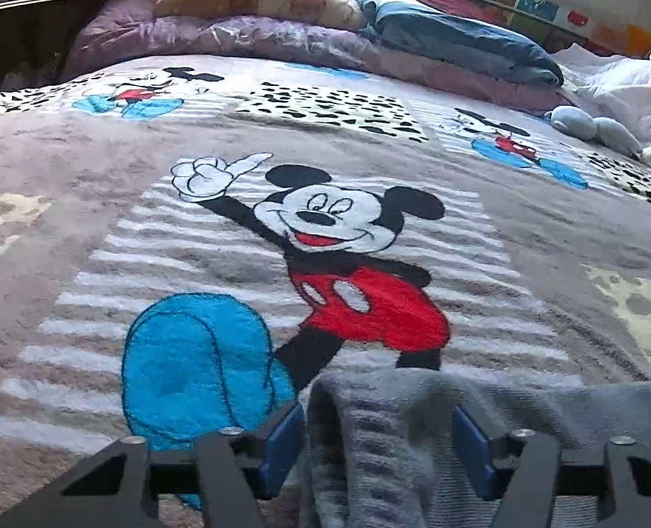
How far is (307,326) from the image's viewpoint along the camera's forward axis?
0.748 feet

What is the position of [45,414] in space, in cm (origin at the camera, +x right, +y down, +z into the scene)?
(-12.0, 5.9, 15.6)

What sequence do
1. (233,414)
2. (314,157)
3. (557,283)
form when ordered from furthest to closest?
(314,157), (557,283), (233,414)

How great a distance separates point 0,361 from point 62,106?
20.73 inches

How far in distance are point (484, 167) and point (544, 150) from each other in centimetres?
24.5

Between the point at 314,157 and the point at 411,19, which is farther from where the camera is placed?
the point at 411,19

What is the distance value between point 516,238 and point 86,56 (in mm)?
1204

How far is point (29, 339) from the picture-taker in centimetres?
19.0

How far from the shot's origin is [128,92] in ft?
2.07

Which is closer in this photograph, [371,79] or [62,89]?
[62,89]

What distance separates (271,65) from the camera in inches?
36.70

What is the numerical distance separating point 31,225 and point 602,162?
2.900 ft

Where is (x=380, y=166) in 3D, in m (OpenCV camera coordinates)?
(0.054, -0.100, 0.450)

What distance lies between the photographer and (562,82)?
1.08 metres

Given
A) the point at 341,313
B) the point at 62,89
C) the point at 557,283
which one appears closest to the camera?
the point at 341,313

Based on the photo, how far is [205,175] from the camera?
0.38 metres

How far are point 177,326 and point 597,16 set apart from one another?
185.8cm

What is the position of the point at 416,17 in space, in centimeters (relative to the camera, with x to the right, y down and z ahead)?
(21.3, -64.1, 102.5)

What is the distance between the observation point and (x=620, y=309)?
29.4 cm

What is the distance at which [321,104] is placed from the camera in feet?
2.14

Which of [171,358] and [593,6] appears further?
[593,6]

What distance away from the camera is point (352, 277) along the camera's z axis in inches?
10.72

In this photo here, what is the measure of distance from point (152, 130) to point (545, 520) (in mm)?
519
